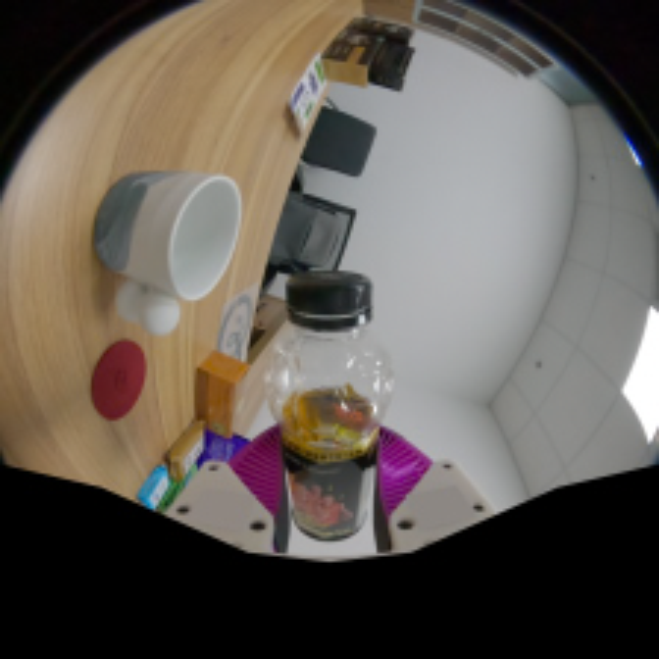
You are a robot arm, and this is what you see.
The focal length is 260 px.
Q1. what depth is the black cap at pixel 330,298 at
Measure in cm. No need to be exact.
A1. That's 9 centimeters.

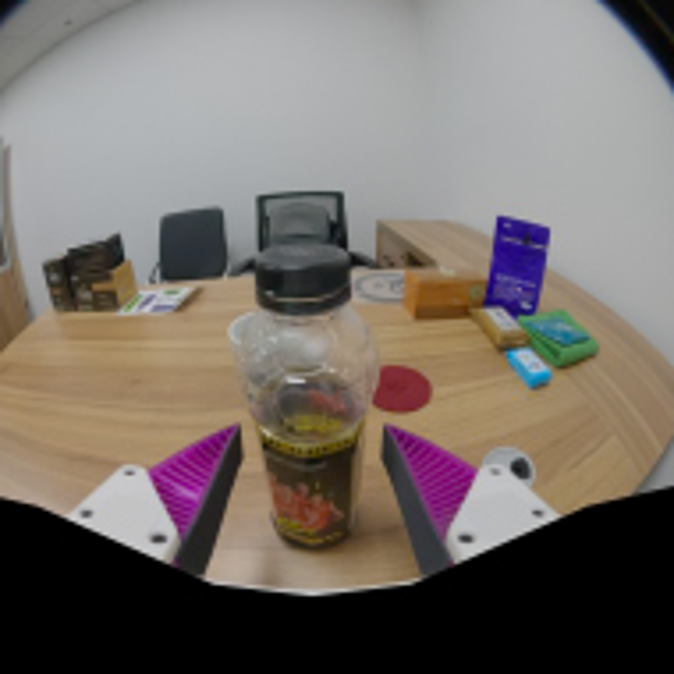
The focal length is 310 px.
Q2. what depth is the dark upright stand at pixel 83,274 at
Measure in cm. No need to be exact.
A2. That's 53 centimeters.

